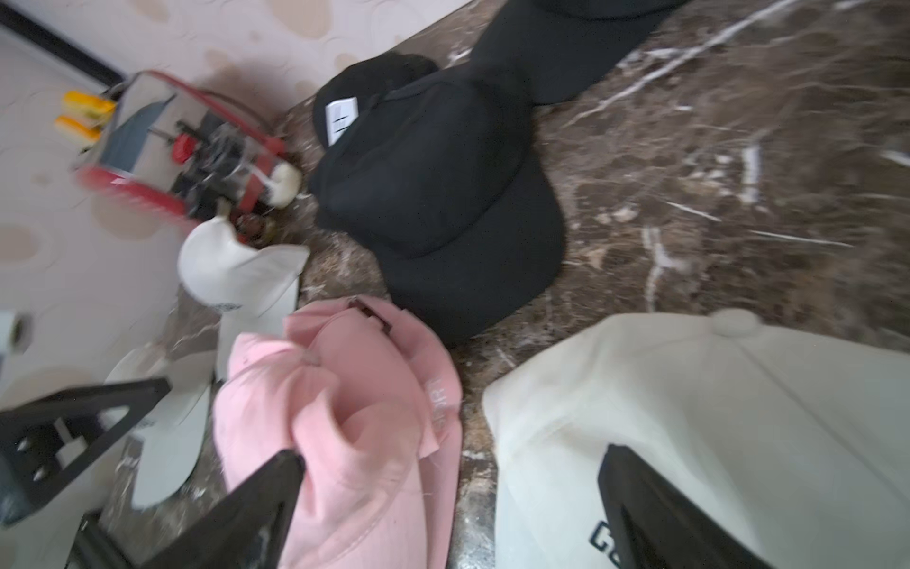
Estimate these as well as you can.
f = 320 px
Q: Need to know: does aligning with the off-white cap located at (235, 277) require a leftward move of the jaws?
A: Yep.
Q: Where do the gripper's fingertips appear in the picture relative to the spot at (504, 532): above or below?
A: Above.
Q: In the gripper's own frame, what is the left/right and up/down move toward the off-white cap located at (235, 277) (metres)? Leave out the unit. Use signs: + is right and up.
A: [-0.243, -0.064]
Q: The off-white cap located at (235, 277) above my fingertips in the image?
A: Yep.
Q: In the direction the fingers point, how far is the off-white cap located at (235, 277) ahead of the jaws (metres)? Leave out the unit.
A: 0.251
